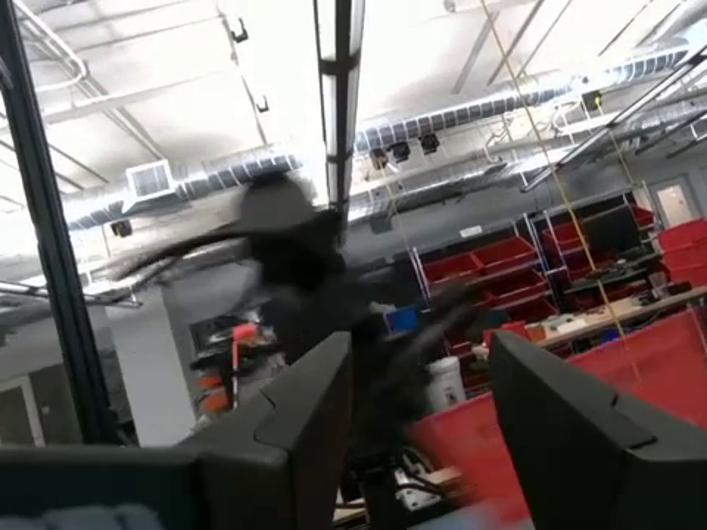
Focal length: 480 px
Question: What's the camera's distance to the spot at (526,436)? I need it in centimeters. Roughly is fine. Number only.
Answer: 8

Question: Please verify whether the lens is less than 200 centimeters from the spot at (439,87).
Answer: No

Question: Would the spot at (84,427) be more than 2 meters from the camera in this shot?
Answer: No

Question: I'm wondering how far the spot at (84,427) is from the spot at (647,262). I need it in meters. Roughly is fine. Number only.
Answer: 3.81

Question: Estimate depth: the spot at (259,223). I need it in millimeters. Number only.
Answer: 315

